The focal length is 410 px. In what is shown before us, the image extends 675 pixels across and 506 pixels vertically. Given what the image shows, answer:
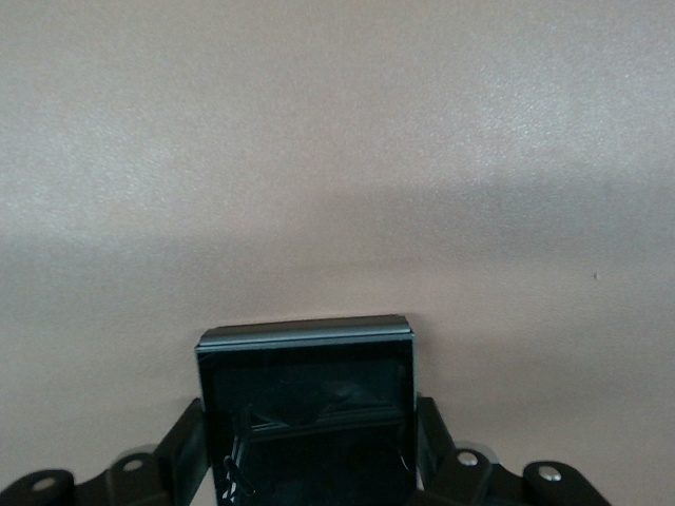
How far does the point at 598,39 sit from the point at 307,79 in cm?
9.7

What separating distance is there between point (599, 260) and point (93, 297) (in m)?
0.179

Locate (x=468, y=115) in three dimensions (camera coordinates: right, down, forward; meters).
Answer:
(0.043, -0.048, 0.136)

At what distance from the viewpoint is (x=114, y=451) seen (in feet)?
0.495

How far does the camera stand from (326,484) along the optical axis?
0.140m

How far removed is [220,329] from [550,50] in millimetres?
146

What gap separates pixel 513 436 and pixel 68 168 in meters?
0.185

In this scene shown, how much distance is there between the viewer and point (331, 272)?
0.143 m

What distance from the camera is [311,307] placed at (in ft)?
0.475

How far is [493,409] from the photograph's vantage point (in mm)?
151

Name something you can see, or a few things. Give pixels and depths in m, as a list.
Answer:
- small black phone [307,414]: 0.137 m

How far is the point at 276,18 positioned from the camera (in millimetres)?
131

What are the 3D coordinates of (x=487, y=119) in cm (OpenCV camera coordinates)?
(4.9, -4.6, 13.7)

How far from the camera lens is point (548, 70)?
13.5cm

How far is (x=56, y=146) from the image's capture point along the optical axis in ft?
0.442
